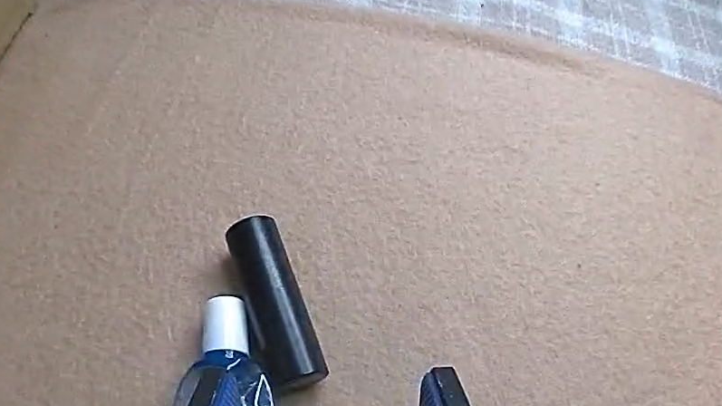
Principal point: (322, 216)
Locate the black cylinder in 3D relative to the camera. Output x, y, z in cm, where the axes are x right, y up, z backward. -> (-1.5, -1.9, -16.0)
